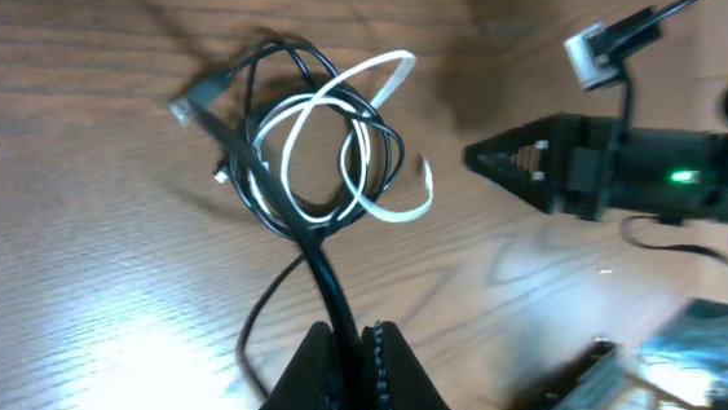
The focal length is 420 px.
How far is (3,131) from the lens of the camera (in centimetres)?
21.4

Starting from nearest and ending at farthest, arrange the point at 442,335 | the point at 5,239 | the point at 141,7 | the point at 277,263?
the point at 5,239, the point at 141,7, the point at 277,263, the point at 442,335

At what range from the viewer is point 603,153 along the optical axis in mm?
257

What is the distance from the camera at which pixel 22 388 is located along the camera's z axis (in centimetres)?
22.8

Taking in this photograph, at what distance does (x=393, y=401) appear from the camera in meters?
0.062

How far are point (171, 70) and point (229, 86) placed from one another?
3.7cm

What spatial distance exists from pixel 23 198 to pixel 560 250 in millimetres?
523

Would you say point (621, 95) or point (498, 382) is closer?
point (498, 382)

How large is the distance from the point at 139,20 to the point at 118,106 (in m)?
0.054

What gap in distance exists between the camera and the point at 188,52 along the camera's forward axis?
26.2cm

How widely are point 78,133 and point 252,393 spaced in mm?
209

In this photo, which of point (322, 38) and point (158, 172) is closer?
point (158, 172)

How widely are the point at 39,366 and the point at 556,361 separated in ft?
1.749

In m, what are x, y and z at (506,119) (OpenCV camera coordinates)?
(0.149, -0.090, 0.443)

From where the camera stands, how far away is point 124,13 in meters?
0.240

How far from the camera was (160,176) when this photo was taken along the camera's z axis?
0.259m

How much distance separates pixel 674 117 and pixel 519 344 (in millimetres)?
485

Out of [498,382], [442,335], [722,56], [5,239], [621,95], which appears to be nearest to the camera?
[5,239]

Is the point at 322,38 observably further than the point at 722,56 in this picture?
No

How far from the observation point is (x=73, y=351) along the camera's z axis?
240mm

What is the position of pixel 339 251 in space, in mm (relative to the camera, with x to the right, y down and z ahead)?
(-20, 37, 338)

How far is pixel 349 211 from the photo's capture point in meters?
0.338

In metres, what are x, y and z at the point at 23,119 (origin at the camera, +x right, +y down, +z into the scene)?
(-0.182, -0.046, 0.218)
